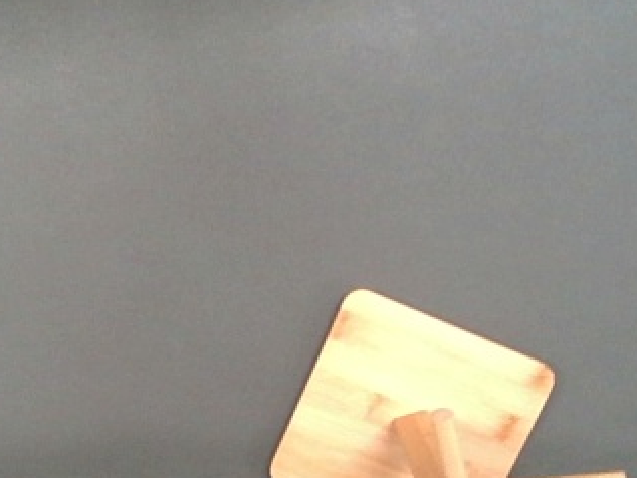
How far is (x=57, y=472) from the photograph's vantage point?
0.577 m

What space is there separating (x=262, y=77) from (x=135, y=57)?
0.092 meters

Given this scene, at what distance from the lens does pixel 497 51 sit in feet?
1.870

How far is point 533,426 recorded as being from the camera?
0.589 metres

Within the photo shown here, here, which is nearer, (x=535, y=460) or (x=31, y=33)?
(x=31, y=33)

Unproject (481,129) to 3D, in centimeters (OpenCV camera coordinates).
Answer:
(11.1, -7.5, 57.3)

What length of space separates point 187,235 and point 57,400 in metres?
0.164

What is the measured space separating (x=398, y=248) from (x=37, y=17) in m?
0.311

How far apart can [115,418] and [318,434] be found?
0.155 meters

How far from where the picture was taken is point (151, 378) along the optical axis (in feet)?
1.887

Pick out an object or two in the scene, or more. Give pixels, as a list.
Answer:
- rack (418, 436)

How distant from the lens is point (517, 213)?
578mm

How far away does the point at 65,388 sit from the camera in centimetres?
57.3

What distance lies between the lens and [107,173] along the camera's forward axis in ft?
1.847

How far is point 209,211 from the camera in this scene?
0.568 meters

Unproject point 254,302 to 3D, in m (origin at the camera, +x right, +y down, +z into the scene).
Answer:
(-0.048, 0.047, 0.574)
